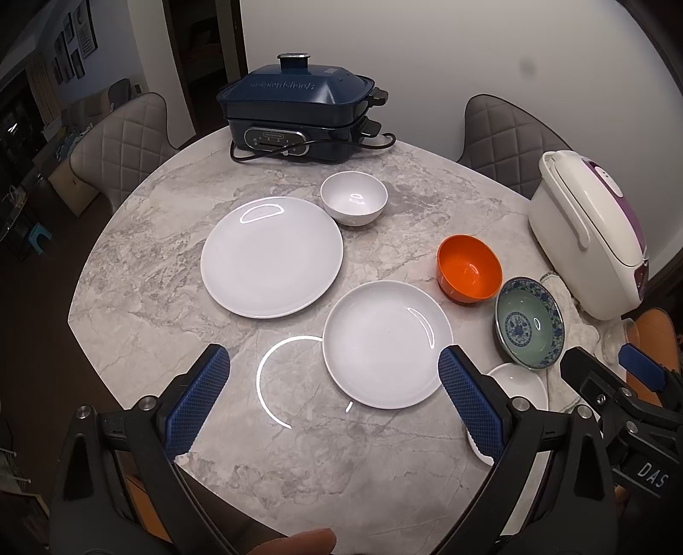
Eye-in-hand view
Q1. Horizontally, relative to the blue-green patterned bowl located at x=529, y=326, is the medium white plate located at x=385, y=334 left or right in the picture?
A) left
B) right
A1. A

Q2. With the gripper fingers opening to 4.9 cm, is the white bowl located at x=354, y=197 too wide to fit between them?
A) Yes
B) No
A2. A

Q3. If the robot picked up the blue-green patterned bowl located at x=529, y=326, which way would it have to carry it in the image to reach the white bowl located at x=354, y=197, down or up?
A) up
B) down
A3. A

Q4. Imagine sliding the large white plate located at x=271, y=257 to where the blue-green patterned bowl located at x=529, y=326 is: how far left/right, up/down and forward/back does it go, by the camera's axes?
A) 42 cm to the right, 11 cm up and 7 cm back
B) 42 cm to the left, 11 cm up and 7 cm back
C) 42 cm to the right, 11 cm down and 7 cm back
D) 42 cm to the left, 11 cm down and 7 cm back
A4. C

Q5. Hey, how would you shift the medium white plate located at x=385, y=334 so it ends up where the white bowl located at x=354, y=197 is? Use the camera's left/right, up/down and forward/back.
A) 3 cm to the left, 22 cm up and 10 cm forward
B) 3 cm to the right, 22 cm up and 10 cm forward
C) 3 cm to the right, 22 cm down and 10 cm forward
D) 3 cm to the left, 22 cm down and 10 cm forward
A5. A

